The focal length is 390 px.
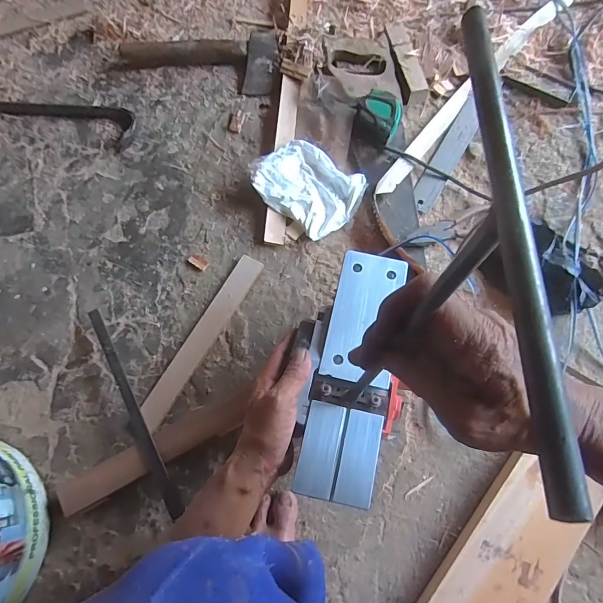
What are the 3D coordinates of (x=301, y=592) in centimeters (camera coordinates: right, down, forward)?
(0.0, 24.0, 29.4)

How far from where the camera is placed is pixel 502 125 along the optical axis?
0.148 m

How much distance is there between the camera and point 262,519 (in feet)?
1.561

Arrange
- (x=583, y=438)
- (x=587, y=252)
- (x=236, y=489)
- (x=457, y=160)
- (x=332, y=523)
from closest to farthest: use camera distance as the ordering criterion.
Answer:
(x=583, y=438), (x=236, y=489), (x=332, y=523), (x=587, y=252), (x=457, y=160)

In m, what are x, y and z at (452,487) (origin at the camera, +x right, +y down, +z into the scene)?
(0.206, 0.255, 0.500)

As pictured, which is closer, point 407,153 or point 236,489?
point 236,489

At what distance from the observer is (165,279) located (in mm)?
626

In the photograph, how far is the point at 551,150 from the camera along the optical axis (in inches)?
27.33

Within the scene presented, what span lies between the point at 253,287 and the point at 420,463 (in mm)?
353

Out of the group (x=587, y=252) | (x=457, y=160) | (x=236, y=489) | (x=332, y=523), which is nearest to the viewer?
(x=236, y=489)

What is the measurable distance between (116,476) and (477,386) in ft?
1.576

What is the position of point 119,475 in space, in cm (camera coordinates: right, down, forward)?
(-23.7, 22.9, 49.1)

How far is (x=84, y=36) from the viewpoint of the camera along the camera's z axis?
2.644ft

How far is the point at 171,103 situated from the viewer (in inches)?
29.38

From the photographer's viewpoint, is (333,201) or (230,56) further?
(230,56)

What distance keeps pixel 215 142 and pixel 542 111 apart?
0.570 meters

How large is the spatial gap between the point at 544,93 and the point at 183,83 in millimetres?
637

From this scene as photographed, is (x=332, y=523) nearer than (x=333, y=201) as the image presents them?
Yes

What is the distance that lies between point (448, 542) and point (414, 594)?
79mm

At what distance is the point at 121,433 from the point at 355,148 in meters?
0.573

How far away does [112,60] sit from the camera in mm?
785

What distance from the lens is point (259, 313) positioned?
23.36 inches

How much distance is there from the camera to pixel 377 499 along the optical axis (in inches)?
19.52
